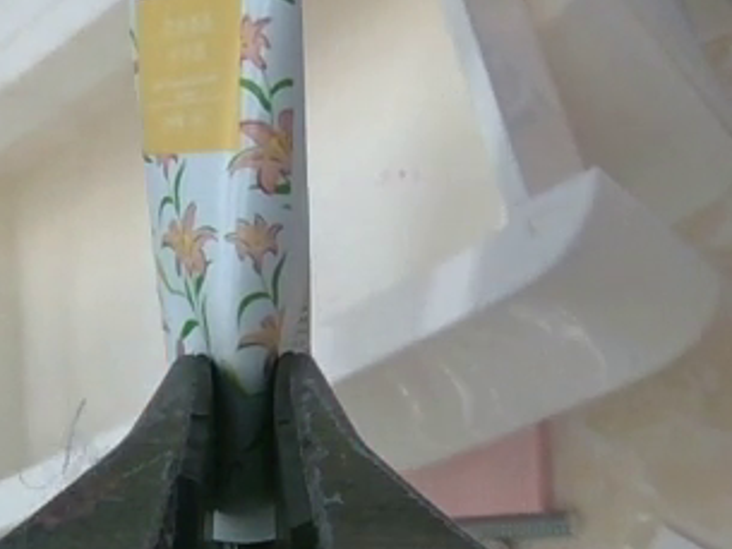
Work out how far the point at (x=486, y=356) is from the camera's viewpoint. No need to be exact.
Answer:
229 mm.
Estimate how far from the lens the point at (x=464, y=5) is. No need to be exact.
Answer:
234 mm.
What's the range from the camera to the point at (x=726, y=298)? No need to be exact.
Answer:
414 mm.
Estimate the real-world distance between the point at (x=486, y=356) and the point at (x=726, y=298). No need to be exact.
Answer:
218 mm.
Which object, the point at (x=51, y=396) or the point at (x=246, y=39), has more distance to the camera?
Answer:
The point at (x=51, y=396).
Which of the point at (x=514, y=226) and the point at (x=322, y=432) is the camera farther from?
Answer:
The point at (x=514, y=226).
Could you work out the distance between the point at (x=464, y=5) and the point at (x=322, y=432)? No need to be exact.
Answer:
148 mm.
